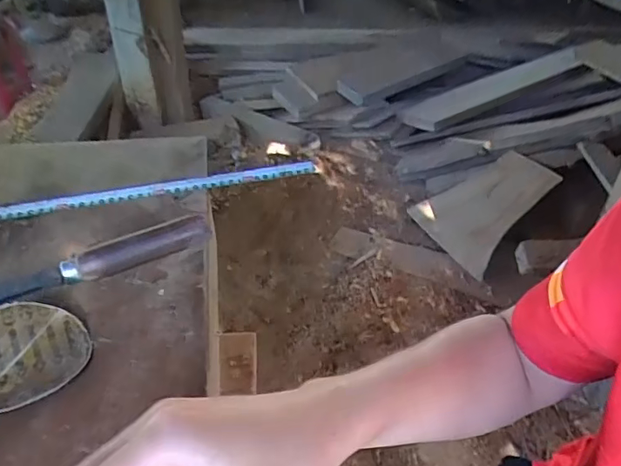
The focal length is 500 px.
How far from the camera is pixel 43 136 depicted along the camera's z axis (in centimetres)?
203.7

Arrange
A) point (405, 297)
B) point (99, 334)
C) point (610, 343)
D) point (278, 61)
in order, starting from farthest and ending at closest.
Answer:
point (278, 61)
point (405, 297)
point (99, 334)
point (610, 343)

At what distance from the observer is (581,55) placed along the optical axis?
204.4 centimetres

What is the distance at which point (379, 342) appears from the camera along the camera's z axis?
1290mm

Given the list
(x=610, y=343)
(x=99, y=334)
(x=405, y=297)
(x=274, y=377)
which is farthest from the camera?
(x=405, y=297)

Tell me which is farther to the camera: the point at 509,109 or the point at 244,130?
the point at 244,130

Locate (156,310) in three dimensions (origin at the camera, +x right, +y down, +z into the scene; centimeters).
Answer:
(-13.0, 6.5, 41.9)

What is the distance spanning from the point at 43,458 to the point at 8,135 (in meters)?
1.972

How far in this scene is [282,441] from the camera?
244 millimetres

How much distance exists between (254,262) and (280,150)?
63.3cm

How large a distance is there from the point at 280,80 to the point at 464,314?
144.7 centimetres

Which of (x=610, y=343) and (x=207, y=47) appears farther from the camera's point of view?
(x=207, y=47)

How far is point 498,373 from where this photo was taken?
15.52 inches

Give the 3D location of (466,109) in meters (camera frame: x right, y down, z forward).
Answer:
(0.577, -0.458, 1.852)

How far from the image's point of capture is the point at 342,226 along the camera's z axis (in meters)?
1.656

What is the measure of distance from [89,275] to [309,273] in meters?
1.139

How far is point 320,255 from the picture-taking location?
5.177 feet

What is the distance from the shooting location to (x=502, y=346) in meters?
0.410

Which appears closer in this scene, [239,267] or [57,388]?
[57,388]

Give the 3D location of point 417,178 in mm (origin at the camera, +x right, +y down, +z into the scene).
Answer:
(391, -200, 1822)

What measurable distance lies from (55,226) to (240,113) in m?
1.743

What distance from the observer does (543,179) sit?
1518 millimetres

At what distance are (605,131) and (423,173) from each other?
22.95 inches
